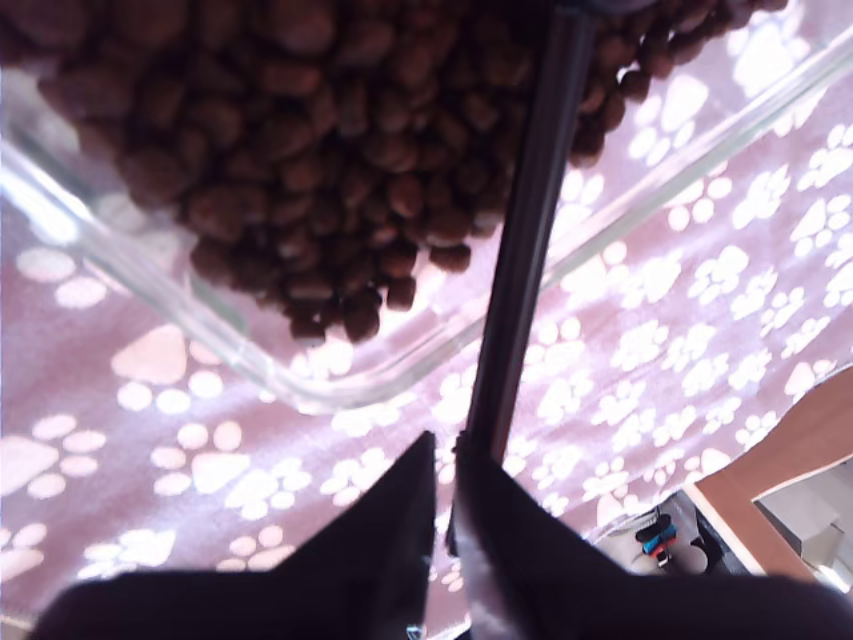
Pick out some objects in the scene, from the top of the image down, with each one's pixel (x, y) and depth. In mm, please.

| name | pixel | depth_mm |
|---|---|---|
| brown kibble piece | [301, 27] | 92 |
| brown kibble piece | [365, 43] | 99 |
| brown kibble piece | [275, 76] | 95 |
| brown kibble piece | [633, 84] | 140 |
| brown kibble piece | [96, 90] | 82 |
| brown kibble piece | [220, 120] | 95 |
| brown kibble piece | [281, 136] | 100 |
| brown kibble piece | [304, 172] | 107 |
| brown kibble piece | [153, 176] | 93 |
| brown kibble piece | [404, 192] | 124 |
| brown kibble piece | [288, 211] | 111 |
| brown kibble piece | [447, 226] | 129 |
| brown kibble piece | [456, 259] | 135 |
| brown kibble piece | [397, 260] | 132 |
| brown kibble piece | [311, 286] | 124 |
| brown kibble piece | [401, 292] | 135 |
| brown kibble piece | [307, 332] | 129 |

